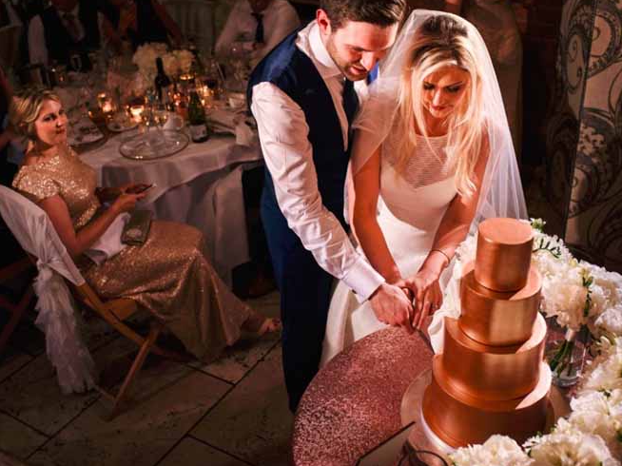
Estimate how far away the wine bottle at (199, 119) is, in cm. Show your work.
Opposite edges: (192, 90), (201, 142)
True size ≈ 25.1 cm
Apparent size = √((201 − 192)² + (142 − 90)²) = 53 px
Focal length ≈ 710 px
Depth = focal length × true size / apparent size = 710 × 25.1 / 53 = 336.2 cm
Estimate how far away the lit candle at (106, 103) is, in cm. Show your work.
Opposite edges: (101, 91), (108, 114)
True size ≈ 11.7 cm
Apparent size = √((108 − 101)² + (114 − 91)²) = 24 px
Depth = focal length × true size / apparent size = 710 × 11.7 / 24 = 346.1 cm
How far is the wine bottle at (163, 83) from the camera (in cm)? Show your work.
Opposite edges: (161, 58), (159, 99)
True size ≈ 21.9 cm
Apparent size = √((161 − 159)² + (99 − 58)²) = 41 px
Depth = focal length × true size / apparent size = 710 × 21.9 / 41 = 379.2 cm
